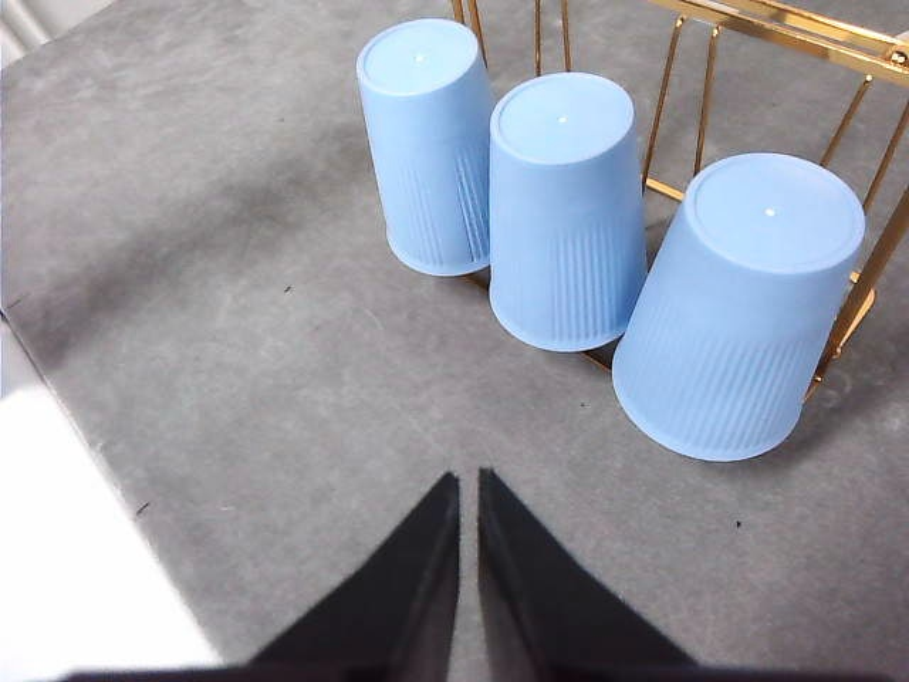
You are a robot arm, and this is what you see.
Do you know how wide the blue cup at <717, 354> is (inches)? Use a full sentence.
The real width of the blue cup at <717, 354> is roughly 2.3 in.
